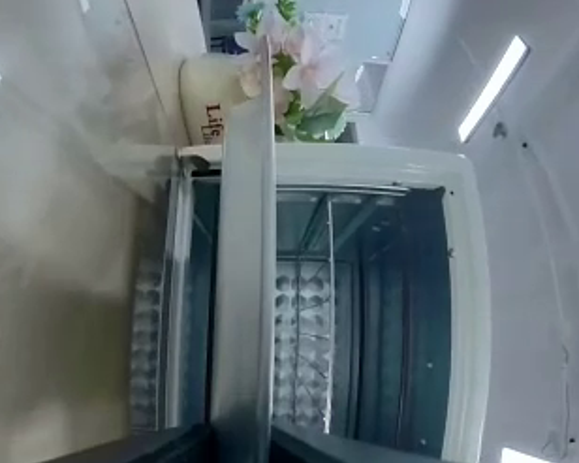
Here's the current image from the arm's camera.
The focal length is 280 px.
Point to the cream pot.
207,111
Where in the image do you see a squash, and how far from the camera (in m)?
not visible
